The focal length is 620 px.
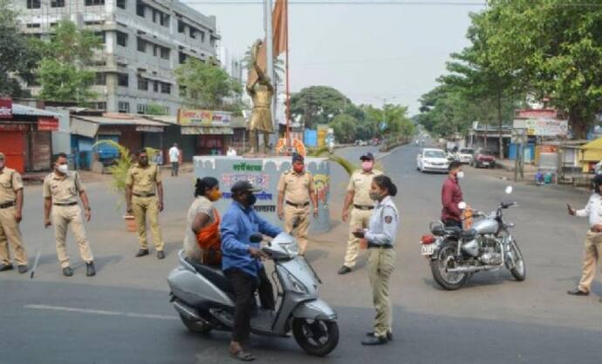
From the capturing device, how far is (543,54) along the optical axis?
2102 cm

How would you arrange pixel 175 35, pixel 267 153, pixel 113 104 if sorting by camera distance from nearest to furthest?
pixel 267 153, pixel 113 104, pixel 175 35

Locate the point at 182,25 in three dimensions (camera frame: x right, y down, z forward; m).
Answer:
(-12.08, -16.00, 62.91)

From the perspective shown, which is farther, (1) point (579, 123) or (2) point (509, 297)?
(1) point (579, 123)

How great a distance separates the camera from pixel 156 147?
39750 mm

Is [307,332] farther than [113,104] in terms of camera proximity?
No

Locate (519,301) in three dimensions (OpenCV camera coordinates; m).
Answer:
(2.62, 1.44, 7.38)

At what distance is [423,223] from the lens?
570 inches

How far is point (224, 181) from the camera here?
1217cm

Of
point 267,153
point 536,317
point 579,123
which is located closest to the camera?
point 536,317

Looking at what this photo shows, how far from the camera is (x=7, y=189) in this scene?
28.2ft

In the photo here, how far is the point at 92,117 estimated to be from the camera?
110 ft

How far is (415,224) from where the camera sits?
1430 cm

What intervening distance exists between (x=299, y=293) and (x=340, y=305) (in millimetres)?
2197

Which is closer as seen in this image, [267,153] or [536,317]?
[536,317]

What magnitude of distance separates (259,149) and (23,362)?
33.2 ft

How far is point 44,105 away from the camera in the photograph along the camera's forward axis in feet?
98.7

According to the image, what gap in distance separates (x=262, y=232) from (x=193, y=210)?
0.79m

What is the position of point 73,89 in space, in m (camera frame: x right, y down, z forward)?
(-14.77, -6.04, 40.03)

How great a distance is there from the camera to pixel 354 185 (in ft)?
29.7

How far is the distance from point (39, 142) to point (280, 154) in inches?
695

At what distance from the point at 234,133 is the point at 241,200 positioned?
43.8m

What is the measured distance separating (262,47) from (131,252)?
672 centimetres
